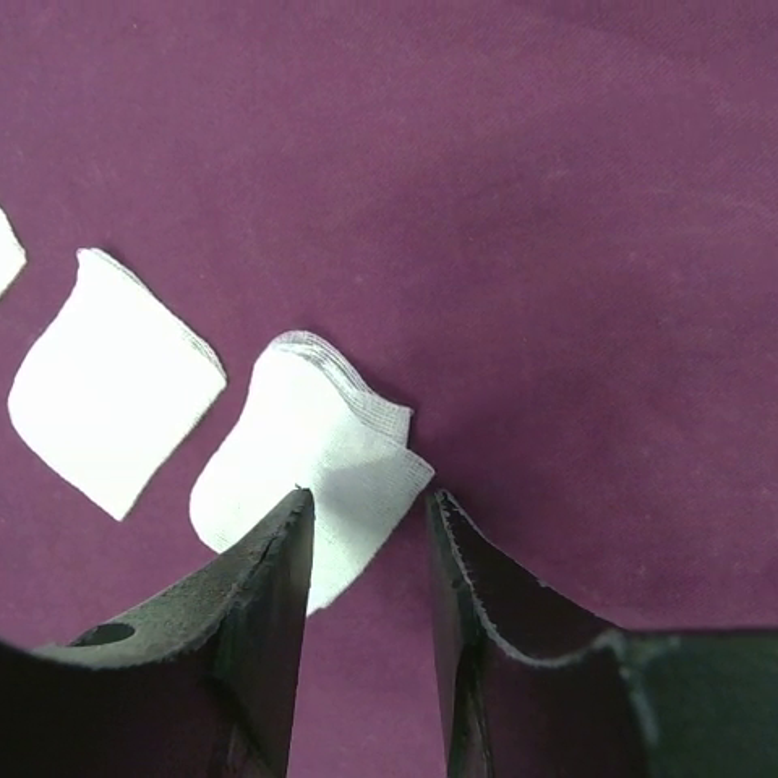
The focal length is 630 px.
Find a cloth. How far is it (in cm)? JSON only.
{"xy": [115, 381], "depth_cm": 17.0}
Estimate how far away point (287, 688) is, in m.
0.106
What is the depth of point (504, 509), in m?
0.144
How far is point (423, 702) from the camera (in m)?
0.169
